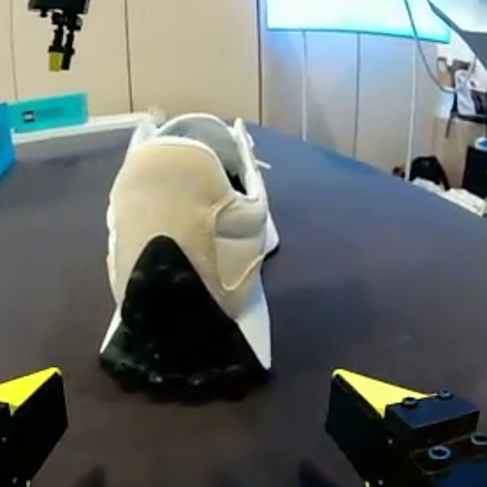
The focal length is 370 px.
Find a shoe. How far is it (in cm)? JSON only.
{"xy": [192, 231], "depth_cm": 14.7}
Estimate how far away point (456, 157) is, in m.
2.43
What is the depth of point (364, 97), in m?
2.45
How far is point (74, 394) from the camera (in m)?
0.18
